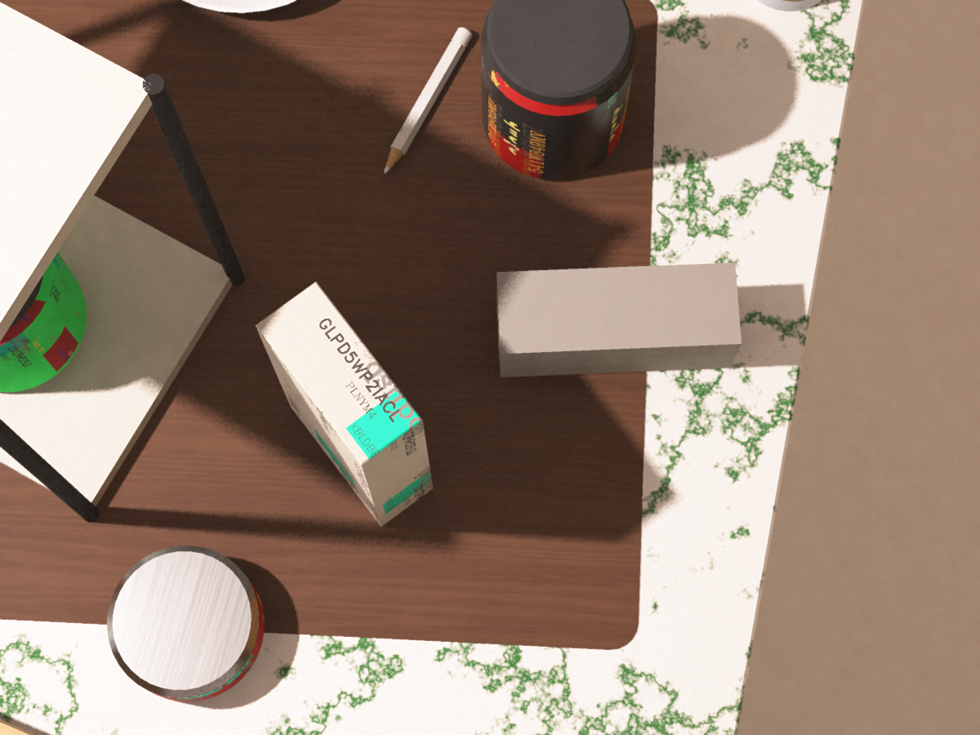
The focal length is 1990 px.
Prompt: I'm checking: the pencil @ (428,95) further than 200 centimetres from the camera? Answer yes or no.
Response: no

Prompt: I'm checking: the block @ (617,319) further than 190 centimetres from the camera? Answer yes or no.
Response: no

Prompt: I'm checking: the jar @ (556,82) further than 220 centimetres from the camera? Answer yes or no.
Response: no

Prompt: I'm checking: the can @ (185,623) further than 200 centimetres from the camera? Answer yes or no.
Response: no

Prompt: I'm checking: the surface at (603,280) further than 90 centimetres from the camera? Answer yes or no.
Response: yes

